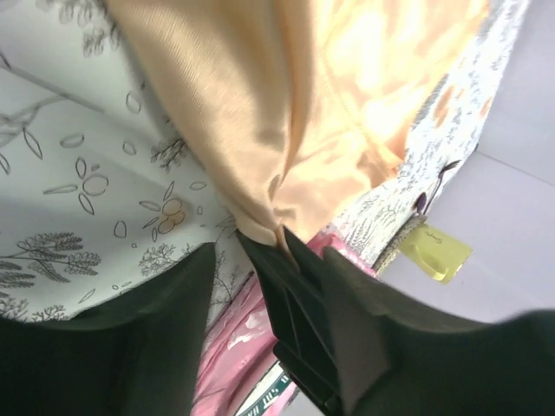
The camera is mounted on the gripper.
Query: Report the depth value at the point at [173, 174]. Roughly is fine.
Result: 0.13 meters
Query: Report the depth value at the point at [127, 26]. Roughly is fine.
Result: 0.09 meters
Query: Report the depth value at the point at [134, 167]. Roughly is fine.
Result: 0.12 meters
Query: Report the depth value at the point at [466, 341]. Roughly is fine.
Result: 0.04 meters
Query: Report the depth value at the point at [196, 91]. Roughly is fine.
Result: 0.10 meters
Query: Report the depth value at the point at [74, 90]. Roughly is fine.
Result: 0.09 meters
